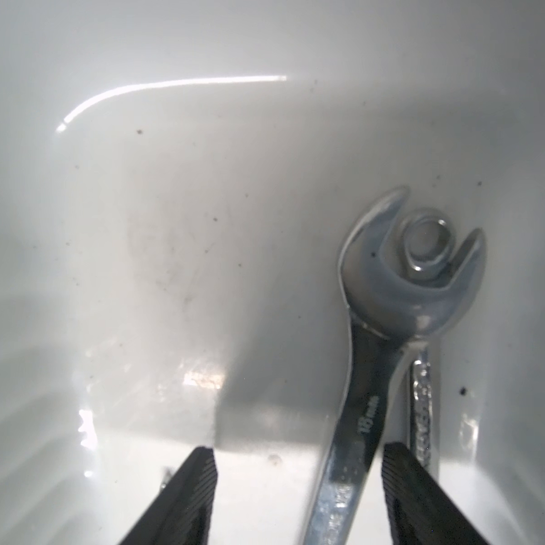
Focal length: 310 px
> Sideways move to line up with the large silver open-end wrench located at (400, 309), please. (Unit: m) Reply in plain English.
For the large silver open-end wrench located at (400, 309): 0.03 m right.
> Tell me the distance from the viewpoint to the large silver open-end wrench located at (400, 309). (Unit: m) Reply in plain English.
It's about 0.09 m away.
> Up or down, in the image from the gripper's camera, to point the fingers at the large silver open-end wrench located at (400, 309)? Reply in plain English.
The gripper should go up.
